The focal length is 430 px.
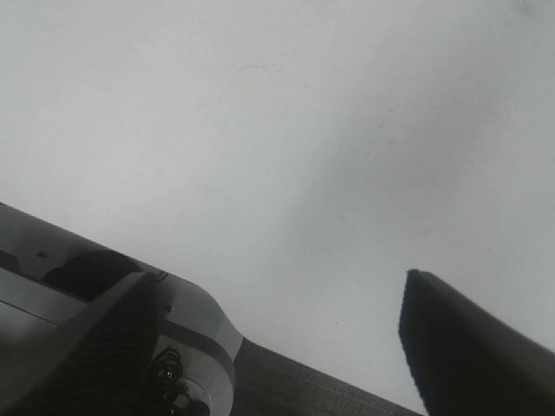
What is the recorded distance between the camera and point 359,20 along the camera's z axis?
0.992ft

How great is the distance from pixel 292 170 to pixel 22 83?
7.80 inches

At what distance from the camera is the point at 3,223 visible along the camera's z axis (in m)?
0.559

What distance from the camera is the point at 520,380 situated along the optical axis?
0.069 meters

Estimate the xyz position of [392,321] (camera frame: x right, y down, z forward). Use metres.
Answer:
(0.087, 0.098, 0.329)

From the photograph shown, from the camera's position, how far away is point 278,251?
322 mm

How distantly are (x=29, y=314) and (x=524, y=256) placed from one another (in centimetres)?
51.3

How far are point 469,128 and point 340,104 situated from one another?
0.310 ft

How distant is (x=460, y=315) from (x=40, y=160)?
0.307 metres

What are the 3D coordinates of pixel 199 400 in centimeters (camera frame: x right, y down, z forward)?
(-9.1, 24.5, 51.0)

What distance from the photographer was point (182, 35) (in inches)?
11.88

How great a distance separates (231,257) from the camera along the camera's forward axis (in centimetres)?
32.3

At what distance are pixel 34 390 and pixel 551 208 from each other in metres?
0.349

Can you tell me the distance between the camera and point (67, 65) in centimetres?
30.4

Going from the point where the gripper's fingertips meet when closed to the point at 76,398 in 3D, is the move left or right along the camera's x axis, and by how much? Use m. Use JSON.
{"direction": "left", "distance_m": 0.035}

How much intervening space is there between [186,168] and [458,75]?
0.204m

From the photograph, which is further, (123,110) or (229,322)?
(229,322)

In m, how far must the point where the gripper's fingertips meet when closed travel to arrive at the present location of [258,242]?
0.202

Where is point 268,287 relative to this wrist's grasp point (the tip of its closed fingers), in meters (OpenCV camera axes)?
(-0.007, 0.041, 0.205)

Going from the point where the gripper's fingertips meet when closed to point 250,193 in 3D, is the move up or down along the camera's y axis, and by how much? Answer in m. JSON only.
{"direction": "up", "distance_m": 0.029}

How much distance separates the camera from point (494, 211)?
0.320 metres

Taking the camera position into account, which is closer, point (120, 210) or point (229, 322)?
point (120, 210)

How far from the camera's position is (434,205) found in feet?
1.046

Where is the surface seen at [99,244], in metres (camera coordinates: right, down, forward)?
(-0.138, 0.042, 0.337)
